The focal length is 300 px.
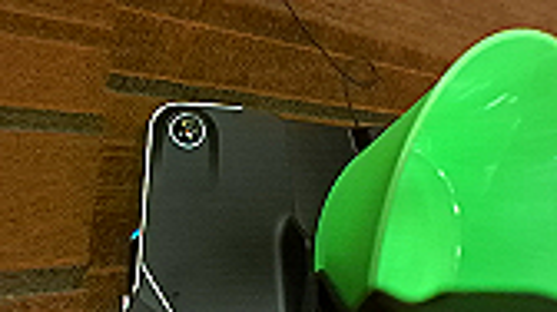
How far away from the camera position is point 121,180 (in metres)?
0.670

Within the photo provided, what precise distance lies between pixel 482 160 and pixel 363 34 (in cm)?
103.2

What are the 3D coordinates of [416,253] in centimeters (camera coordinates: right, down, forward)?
(7.7, 5.5, 17.0)

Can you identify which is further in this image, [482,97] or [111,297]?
[111,297]

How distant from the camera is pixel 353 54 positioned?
1045 millimetres

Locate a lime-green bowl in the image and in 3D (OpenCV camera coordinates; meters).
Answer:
(445, 174), at (0.098, 0.011, 0.176)

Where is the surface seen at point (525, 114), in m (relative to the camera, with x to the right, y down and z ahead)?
(0.124, -0.021, 0.152)

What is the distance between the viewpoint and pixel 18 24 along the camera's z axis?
669 mm

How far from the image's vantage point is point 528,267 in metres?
0.155

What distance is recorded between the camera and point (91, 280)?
60.7 centimetres

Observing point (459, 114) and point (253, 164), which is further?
point (253, 164)

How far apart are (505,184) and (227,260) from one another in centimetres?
36.3

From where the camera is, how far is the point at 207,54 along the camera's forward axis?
83.2cm

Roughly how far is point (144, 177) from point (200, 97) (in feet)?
1.321

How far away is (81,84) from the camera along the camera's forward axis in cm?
68.9

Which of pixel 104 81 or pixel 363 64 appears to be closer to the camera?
pixel 104 81

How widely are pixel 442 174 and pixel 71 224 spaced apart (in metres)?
0.695

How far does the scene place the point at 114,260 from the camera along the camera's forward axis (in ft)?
2.063
